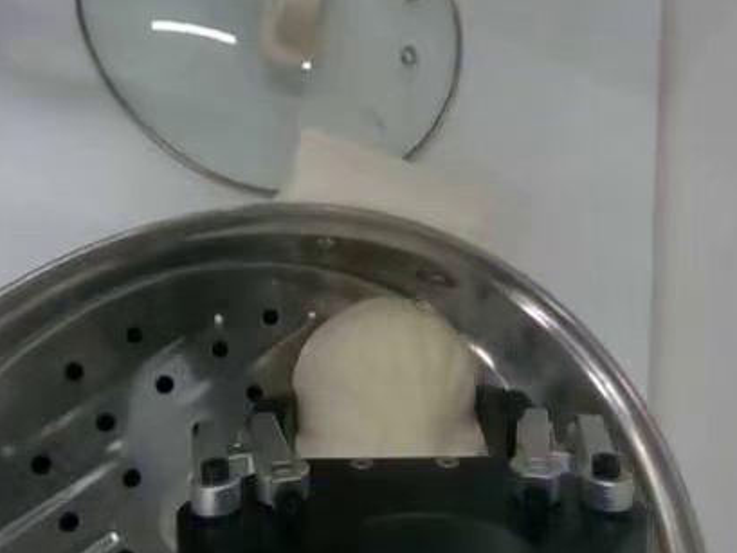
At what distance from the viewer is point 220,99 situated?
1.341 ft

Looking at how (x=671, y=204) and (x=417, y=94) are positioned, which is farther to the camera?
(x=671, y=204)

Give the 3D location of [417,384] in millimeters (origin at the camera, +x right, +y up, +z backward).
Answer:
(19, -43, -236)

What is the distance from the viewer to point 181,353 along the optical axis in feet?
0.776

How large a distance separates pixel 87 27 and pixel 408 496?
37.8cm

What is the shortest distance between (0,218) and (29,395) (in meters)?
0.187

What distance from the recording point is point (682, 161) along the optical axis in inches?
20.90

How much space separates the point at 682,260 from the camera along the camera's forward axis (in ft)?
1.674

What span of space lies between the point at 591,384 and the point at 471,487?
0.396 feet

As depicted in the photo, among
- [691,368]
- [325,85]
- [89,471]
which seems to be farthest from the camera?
[691,368]

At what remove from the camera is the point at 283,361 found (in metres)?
0.266

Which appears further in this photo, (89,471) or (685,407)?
(685,407)

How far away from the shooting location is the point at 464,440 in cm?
23.9

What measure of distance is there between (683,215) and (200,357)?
450 mm

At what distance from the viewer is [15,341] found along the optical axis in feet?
0.672

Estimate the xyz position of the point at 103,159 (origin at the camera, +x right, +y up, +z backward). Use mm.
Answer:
(-170, 75, -377)

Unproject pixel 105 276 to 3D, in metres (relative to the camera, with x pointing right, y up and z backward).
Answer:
(-0.096, 0.000, -0.215)

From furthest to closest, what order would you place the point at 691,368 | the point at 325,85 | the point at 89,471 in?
the point at 691,368 > the point at 325,85 > the point at 89,471

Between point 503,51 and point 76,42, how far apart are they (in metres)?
0.330

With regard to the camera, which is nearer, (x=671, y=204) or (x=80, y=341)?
(x=80, y=341)

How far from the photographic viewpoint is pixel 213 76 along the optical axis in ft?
1.345

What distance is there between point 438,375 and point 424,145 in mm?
262

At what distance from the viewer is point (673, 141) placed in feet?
1.782
